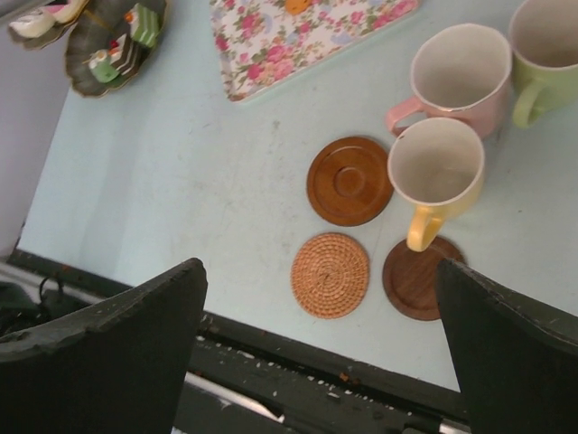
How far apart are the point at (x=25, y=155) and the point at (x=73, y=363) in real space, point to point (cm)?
91.0 cm or so.
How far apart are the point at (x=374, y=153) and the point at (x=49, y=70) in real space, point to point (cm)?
74.2 cm or so.
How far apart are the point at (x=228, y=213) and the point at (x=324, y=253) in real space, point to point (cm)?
16.0 cm or so.
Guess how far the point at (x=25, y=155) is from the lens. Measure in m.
About 0.826 m.
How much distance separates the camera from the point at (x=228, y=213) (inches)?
That's 21.5 in.
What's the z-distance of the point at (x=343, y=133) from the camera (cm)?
That's 48.7 cm.
